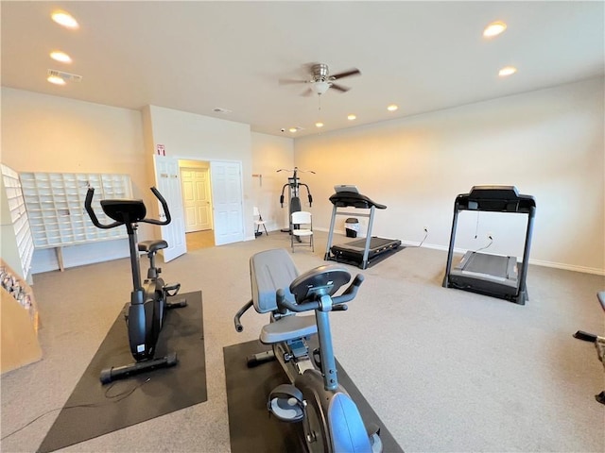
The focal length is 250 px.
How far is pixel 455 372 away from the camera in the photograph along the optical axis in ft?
6.31

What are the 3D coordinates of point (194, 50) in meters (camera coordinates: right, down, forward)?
(-1.18, -1.92, 2.72)

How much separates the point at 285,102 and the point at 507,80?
11.1 ft

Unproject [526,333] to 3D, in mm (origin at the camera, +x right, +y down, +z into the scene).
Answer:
(2128, 1021, 2381)

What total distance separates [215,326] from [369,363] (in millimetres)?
1566

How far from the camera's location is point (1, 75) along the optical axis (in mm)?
3342

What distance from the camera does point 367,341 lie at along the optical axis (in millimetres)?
2318

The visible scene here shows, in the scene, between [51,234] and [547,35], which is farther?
[51,234]

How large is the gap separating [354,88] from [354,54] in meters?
1.07

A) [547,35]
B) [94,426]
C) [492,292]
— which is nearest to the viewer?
[94,426]

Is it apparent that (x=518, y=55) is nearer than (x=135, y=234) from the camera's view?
No

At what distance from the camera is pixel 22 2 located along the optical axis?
6.55ft

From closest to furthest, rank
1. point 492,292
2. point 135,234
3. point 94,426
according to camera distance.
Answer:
point 94,426 < point 135,234 < point 492,292

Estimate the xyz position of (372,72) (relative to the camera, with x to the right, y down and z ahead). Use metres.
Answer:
(0.93, -2.05, 3.32)

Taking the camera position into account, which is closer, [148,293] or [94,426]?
[94,426]

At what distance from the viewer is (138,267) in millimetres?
2029

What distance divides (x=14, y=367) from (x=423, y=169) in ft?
21.3

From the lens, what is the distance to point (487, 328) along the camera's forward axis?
8.12ft

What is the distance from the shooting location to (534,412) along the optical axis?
1.57m

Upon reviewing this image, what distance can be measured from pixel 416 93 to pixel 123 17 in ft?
13.0

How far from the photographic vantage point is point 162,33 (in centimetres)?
242

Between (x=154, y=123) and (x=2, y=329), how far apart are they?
387cm

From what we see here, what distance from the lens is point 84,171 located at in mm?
4473
